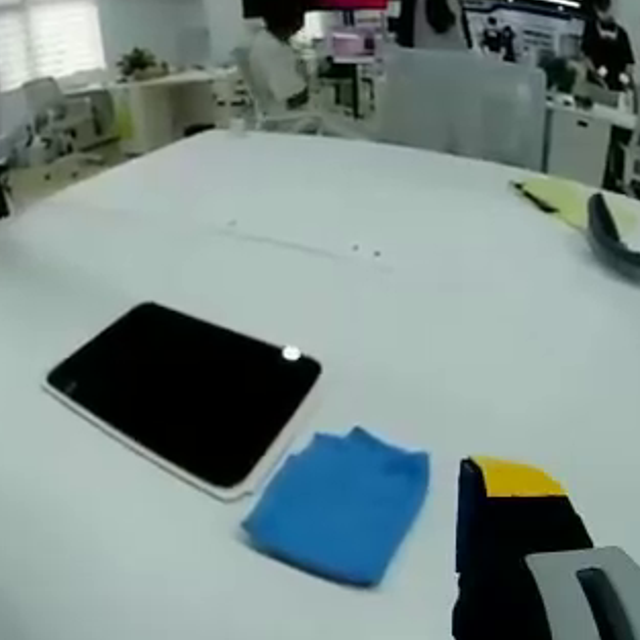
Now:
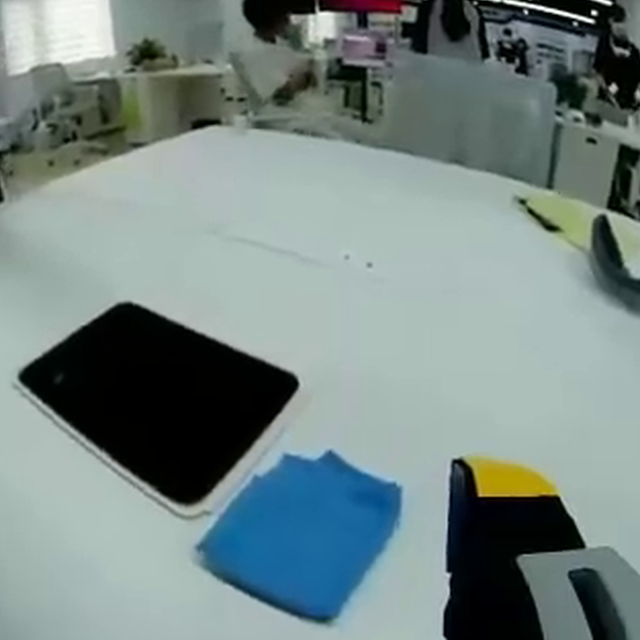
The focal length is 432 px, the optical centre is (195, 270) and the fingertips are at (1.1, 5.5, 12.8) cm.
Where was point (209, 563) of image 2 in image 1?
[253, 540]
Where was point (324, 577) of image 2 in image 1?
[362, 546]
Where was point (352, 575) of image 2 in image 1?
[389, 542]
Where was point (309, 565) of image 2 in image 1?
[347, 536]
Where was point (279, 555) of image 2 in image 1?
[318, 527]
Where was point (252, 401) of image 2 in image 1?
[278, 389]
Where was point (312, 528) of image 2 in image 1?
[347, 500]
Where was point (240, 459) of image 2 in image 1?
[272, 442]
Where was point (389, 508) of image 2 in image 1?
[419, 475]
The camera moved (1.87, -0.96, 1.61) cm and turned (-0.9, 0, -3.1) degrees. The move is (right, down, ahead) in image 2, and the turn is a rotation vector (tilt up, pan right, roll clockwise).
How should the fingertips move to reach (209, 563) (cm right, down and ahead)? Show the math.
Match in image 1: (253, 540)
Lens distortion: too large to triangulate
Estimated depth: about 23.0 cm
Right of the camera: about 0.9 cm
Down from the camera: about 18.7 cm
From the fingertips = (right, down, depth) - fingertips = (0.9, 18.7, 23.0) - (1.1, 5.5, 12.8) = (-0.2, 13.2, 10.2) cm
Between the fingers? no
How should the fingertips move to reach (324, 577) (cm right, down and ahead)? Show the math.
Match in image 1: (362, 546)
Lens distortion: too large to triangulate
Estimated depth: about 20.3 cm
Right of the camera: about 7.7 cm
Down from the camera: about 18.4 cm
From the fingertips = (right, down, depth) - fingertips = (7.7, 18.4, 20.3) - (1.1, 5.5, 12.8) = (6.6, 12.9, 7.5) cm
Between the fingers? no
